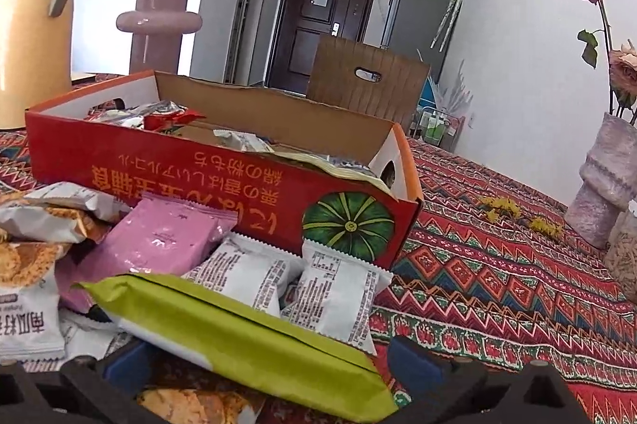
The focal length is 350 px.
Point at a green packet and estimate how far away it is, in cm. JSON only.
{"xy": [217, 332], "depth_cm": 11.9}
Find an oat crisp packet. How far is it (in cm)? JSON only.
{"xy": [7, 317], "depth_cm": 11.7}
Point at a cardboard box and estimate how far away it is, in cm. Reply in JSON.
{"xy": [272, 192], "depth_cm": 21.8}
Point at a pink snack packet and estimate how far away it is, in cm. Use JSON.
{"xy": [167, 234], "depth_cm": 21.0}
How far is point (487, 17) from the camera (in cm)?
146.8
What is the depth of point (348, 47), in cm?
103.9
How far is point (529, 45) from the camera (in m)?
0.975
